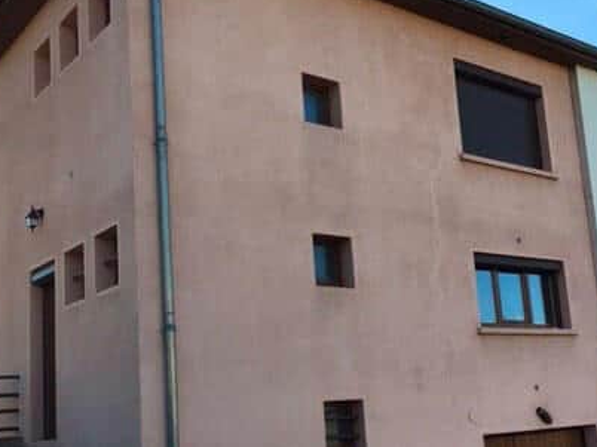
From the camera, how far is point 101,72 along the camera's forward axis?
9.59m

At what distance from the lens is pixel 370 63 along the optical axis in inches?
435

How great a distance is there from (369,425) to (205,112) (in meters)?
4.08

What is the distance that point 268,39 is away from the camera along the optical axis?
32.9 ft

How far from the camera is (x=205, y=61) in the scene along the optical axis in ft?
30.9

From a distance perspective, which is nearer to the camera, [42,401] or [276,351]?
[276,351]

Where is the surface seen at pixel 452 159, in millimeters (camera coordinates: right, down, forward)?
(2185, -905, 11608)

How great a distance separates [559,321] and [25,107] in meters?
8.51

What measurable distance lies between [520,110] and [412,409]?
574 cm

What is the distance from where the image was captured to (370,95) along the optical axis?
430 inches

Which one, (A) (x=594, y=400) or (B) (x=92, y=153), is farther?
(A) (x=594, y=400)

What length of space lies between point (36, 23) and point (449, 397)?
7616 mm

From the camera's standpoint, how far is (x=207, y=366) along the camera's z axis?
843cm

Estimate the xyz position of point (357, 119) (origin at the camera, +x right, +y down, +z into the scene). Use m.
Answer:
(0.76, -1.34, 10.66)

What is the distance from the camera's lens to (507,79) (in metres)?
12.9

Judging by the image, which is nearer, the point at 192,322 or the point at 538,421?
the point at 192,322

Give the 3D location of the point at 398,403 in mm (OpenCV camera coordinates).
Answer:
(1230, 2205, 9881)

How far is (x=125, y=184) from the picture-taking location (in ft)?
28.6

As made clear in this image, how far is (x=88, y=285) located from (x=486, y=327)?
17.7ft

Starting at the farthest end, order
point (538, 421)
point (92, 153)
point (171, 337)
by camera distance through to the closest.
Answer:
point (538, 421)
point (92, 153)
point (171, 337)

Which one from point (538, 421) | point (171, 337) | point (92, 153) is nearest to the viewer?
point (171, 337)

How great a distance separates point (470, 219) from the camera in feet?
37.8

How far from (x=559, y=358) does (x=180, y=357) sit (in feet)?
20.8
